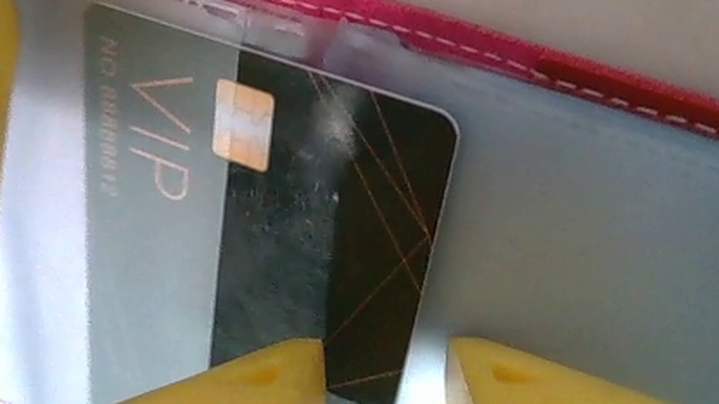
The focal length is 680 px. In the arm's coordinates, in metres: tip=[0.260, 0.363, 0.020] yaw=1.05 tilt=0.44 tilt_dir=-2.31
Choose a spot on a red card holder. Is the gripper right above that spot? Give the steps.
Red card holder: pixel (659, 246)
Spot straight below the gripper: (409, 335)
Gap right in the image ≈ 0.031 m
Gap up in the image ≈ 0.022 m
Image right, in the arm's axes = (cos(yaw), sin(yaw)) = (cos(1.05), sin(1.05)) = (0.498, 0.867)
Image up, in the arm's axes = (-sin(yaw), cos(yaw)) = (-0.867, 0.498)
Move = gap right × image right + gap up × image up = 0.031 × (0.498, 0.867) + 0.022 × (-0.867, 0.498) = (-0.004, 0.038) m
New position = tip + move = (0.260, 0.363) + (-0.004, 0.038) = (0.256, 0.401) m
Distance to move = √((-0.004)² + 0.038²) = 0.038 m
Lined up (within 0.02 m)? 0.038 ≥ 0.02, so no
